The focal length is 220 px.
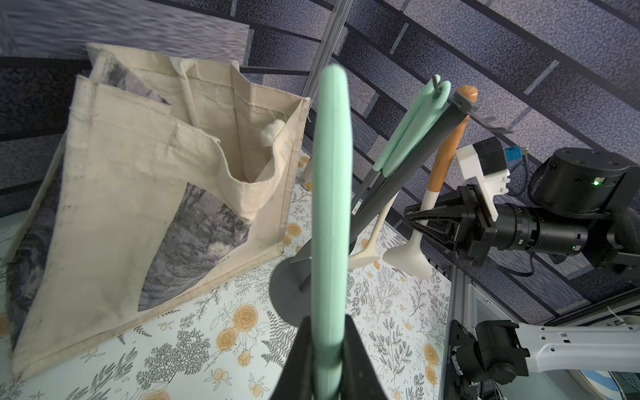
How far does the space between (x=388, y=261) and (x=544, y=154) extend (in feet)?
1.569

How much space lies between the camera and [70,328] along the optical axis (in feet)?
0.829

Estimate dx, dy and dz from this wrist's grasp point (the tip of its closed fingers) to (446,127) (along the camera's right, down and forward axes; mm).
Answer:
(121, -116, 125)

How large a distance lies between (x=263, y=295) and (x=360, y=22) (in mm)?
713

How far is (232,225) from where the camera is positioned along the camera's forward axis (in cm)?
23.1

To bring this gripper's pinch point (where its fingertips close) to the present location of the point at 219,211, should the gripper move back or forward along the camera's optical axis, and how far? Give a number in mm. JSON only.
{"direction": "forward", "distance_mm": 134}

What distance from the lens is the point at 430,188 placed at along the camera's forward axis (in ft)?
1.011

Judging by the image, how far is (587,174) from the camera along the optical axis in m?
0.235

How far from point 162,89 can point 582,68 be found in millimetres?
805

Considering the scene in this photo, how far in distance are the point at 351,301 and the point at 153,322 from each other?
35.7 centimetres

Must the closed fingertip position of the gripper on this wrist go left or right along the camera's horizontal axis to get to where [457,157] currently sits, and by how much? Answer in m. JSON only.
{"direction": "right", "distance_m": 0.164}

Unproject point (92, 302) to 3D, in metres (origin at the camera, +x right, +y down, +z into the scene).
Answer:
(-0.261, 0.110, 0.253)

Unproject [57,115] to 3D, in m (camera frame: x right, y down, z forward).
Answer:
(-0.386, -0.113, 0.325)

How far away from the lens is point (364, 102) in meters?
0.718

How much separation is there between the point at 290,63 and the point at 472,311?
852 millimetres

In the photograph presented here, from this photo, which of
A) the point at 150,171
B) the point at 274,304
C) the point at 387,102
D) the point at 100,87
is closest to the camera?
the point at 100,87

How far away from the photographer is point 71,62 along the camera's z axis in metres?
0.303

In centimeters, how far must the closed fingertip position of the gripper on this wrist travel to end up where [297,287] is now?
38.4

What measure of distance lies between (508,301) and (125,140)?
0.990 meters

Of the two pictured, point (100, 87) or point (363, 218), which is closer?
point (100, 87)

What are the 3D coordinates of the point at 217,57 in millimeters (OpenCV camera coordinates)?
(-219, -273, 463)

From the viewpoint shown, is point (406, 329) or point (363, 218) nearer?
point (363, 218)

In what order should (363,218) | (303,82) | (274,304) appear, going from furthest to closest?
(303,82)
(274,304)
(363,218)

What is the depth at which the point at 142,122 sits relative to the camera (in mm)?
207

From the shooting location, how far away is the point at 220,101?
361 mm

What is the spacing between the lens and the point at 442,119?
0.220m

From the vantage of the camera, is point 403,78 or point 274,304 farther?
point 403,78
